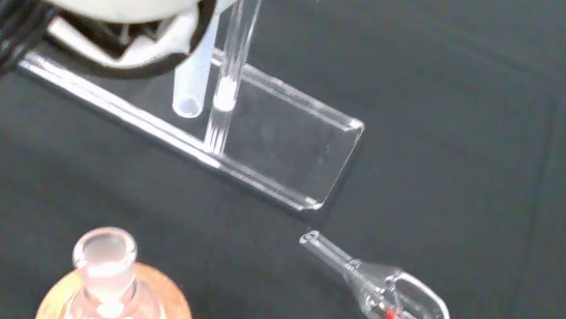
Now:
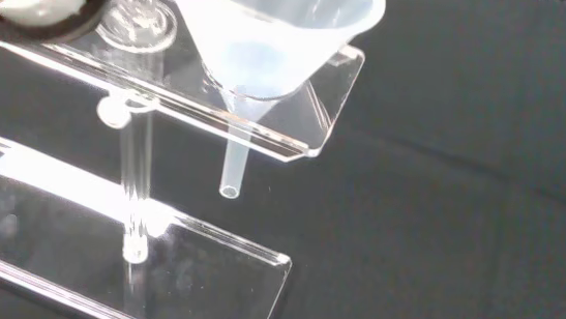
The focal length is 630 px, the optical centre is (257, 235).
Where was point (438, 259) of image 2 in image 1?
[495, 142]
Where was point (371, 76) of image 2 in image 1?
out of view
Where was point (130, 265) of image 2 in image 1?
[219, 112]
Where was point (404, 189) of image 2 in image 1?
[466, 80]
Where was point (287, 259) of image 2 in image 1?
[359, 125]
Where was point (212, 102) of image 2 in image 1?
out of view
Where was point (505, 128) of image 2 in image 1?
[561, 42]
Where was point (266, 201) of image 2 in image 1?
[340, 76]
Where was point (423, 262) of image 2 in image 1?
[482, 143]
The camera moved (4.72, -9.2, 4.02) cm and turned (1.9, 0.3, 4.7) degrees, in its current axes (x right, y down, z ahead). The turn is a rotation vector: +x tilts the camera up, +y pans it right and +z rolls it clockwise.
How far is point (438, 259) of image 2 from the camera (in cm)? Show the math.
Match in image 1: (495, 142)
Lens distortion: small
Corrected for the turn = (495, 142) rotated by (-1.9, -0.3, -4.7) degrees = (483, 145)
Parallax in y = 145 - 259 = -114 px
Pixels from centre = 145 - 235 = -90 px
Depth = (focal length * move down - pixels from centre * move ahead) / parallax = (630 * (-9.2) - (-90) * 4.02) / (-114) = (-5796 - (-361.8)) / (-114) = -5434.2 / (-114) = 47.7 cm
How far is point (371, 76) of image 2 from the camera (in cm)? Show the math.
Match in image 1: out of view, so can't triangulate
Depth by eye ≈ 59.3 cm
